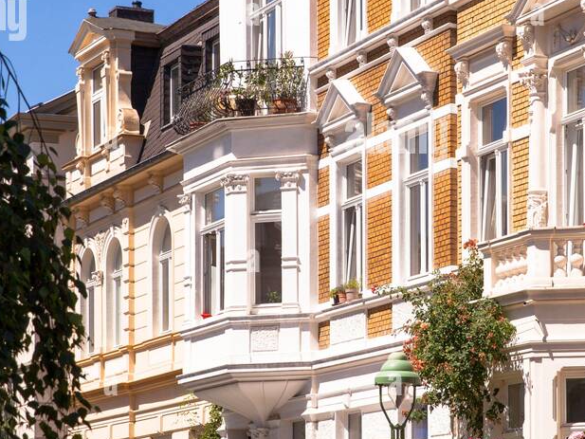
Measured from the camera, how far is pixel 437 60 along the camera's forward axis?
24015 millimetres

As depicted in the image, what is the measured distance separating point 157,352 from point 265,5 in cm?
763

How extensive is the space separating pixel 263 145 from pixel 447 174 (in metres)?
4.87

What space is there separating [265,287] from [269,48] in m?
3.97

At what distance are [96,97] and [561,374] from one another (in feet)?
64.9

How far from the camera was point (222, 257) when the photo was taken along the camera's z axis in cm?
2951

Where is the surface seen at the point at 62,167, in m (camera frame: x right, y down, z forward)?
(-5.07, -1.15, 40.12)

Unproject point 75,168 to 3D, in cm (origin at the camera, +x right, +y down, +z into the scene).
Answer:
(-468, -111, 3923)

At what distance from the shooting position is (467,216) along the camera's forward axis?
75.1 feet

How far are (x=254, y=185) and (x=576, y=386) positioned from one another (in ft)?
29.2

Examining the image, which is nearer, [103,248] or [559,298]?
[559,298]

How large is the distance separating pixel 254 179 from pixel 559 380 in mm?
8930

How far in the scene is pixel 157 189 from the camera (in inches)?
1336

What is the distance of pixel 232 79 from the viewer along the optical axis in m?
28.6

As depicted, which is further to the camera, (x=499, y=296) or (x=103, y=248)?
(x=103, y=248)

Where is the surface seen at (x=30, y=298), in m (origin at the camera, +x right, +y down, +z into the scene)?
(-1.21, 0.36, 8.44)

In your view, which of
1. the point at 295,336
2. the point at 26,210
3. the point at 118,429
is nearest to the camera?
the point at 26,210

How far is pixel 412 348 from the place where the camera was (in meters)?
21.8

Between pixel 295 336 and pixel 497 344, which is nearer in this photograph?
pixel 497 344

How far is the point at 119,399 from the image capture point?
1397 inches

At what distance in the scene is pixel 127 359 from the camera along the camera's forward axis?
35.1 meters

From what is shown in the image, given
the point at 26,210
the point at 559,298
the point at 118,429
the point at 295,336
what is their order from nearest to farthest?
1. the point at 26,210
2. the point at 559,298
3. the point at 295,336
4. the point at 118,429

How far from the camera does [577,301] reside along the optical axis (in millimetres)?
19858
